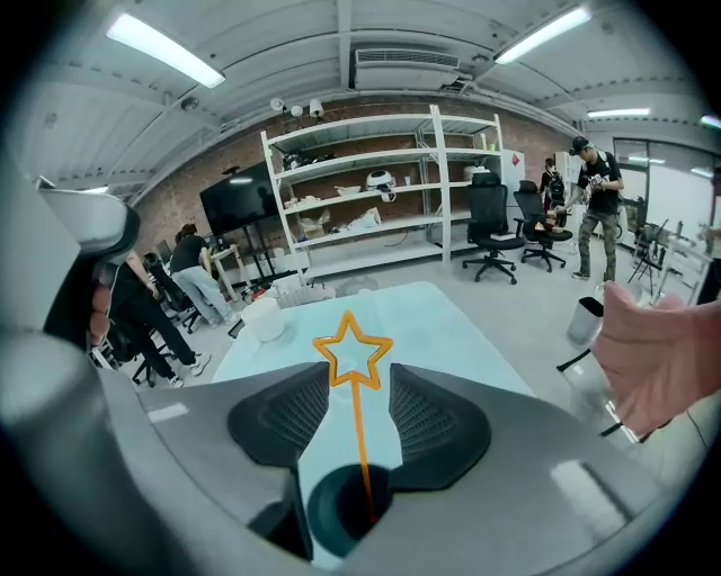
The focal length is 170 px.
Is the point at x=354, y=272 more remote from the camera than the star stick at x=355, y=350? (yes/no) Yes.
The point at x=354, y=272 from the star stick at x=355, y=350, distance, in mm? 2042 millimeters.
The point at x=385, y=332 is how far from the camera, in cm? 37.6 centimeters.
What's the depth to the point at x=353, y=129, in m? 1.606 meters.
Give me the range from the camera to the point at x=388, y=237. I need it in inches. 101.0 inches.
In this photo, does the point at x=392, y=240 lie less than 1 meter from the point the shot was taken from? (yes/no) No.
